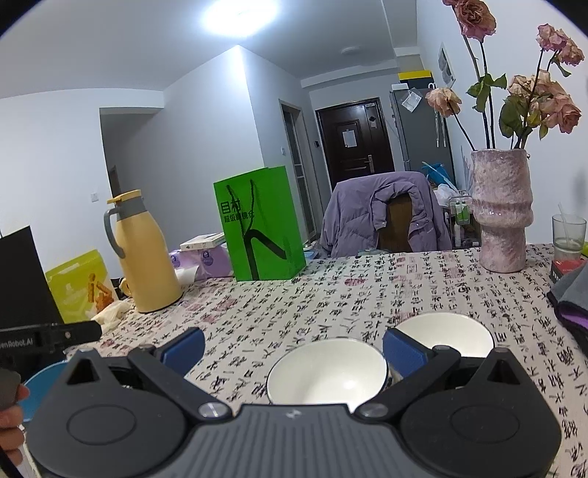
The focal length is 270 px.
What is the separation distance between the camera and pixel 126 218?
0.59m

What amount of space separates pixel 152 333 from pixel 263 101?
320.6 cm

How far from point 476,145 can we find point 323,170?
11.061ft

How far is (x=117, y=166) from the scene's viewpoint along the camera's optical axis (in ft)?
12.03

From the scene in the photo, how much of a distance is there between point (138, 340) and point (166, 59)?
128.68 inches

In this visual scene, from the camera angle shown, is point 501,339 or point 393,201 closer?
point 501,339

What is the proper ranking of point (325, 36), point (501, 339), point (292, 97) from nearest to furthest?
1. point (501, 339)
2. point (325, 36)
3. point (292, 97)

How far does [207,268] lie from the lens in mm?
809

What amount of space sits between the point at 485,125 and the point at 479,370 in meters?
0.50

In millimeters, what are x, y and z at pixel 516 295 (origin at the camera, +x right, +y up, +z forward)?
(383, -51, 354)

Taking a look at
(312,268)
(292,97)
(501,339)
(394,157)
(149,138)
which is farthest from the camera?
(394,157)

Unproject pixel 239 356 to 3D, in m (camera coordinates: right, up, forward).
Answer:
(-0.086, -0.140, 0.403)

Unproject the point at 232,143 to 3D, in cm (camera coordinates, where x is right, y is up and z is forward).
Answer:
(-71.9, 140.6, 287.8)

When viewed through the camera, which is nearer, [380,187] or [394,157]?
[380,187]

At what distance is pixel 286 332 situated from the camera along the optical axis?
0.45m

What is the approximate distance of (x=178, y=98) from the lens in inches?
114.45

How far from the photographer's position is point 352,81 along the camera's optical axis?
398.5 cm

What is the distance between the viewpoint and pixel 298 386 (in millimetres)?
277

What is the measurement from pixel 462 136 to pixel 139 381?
251.8 centimetres

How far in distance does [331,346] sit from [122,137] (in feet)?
15.57

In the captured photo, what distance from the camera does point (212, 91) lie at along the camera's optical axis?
271.6 cm

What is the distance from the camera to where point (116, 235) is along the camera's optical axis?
1.972ft

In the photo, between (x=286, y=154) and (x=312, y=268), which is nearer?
(x=312, y=268)
